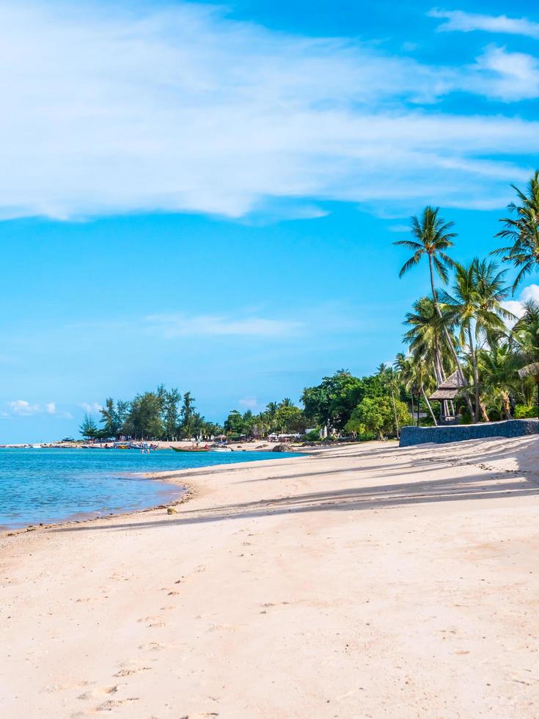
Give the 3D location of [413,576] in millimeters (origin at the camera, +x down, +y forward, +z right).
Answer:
(2133, 6531, 1415)

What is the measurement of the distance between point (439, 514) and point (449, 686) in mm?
6562

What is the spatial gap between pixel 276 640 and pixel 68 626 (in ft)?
7.46

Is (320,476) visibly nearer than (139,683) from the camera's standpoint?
No

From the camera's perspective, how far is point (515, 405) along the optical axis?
53.2 meters

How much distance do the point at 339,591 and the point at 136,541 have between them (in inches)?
239

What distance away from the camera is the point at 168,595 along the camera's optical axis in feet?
22.8

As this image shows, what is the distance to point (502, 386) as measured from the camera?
148 ft

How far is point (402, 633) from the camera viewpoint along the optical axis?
16.1ft

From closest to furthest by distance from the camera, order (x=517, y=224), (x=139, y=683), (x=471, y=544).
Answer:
1. (x=139, y=683)
2. (x=471, y=544)
3. (x=517, y=224)

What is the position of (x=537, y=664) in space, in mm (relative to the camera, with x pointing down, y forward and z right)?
(1902, 4141, 1675)

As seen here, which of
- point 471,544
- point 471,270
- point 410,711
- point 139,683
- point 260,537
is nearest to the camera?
point 410,711

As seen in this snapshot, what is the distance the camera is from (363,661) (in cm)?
446

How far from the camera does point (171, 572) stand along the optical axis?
8141mm

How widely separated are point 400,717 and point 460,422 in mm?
48361

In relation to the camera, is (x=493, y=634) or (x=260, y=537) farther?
(x=260, y=537)

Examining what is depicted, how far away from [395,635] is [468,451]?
2372cm

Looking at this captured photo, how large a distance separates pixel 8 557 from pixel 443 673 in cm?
911

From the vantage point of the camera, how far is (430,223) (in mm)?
47812

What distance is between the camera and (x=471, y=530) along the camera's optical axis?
855 centimetres

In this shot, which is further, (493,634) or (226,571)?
(226,571)

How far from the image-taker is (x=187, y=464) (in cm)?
5809

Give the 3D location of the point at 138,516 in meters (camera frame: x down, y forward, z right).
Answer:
(4.00, 16.94, -3.33)
